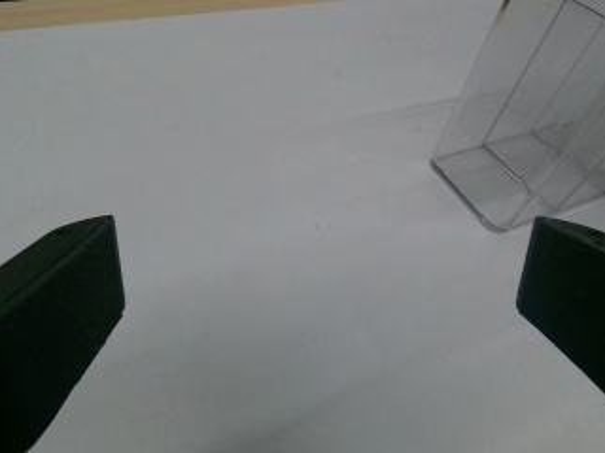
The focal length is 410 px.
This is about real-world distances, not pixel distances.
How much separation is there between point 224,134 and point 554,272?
0.620 ft

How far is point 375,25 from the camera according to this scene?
1.124 feet

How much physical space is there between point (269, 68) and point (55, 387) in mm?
257

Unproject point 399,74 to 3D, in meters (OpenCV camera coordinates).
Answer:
(0.070, -0.110, 0.299)

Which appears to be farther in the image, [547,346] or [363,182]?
[363,182]

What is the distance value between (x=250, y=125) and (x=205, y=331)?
0.131 meters

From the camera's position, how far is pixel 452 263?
19.6 cm

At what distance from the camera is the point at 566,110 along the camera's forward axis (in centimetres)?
16.0

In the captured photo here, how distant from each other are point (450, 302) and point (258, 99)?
0.551 ft

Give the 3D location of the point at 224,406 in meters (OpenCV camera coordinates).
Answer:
(-0.028, 0.064, 0.143)

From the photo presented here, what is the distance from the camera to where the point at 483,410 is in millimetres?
154

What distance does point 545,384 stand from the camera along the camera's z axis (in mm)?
164

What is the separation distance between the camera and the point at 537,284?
0.296 ft

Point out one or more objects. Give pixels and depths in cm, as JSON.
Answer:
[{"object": "white table cover", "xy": [252, 142], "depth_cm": 23.3}]

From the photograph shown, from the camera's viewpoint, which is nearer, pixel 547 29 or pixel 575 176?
pixel 547 29

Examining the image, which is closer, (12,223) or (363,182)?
(12,223)

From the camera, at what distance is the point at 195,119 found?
0.788 feet

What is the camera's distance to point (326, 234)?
19.8 centimetres
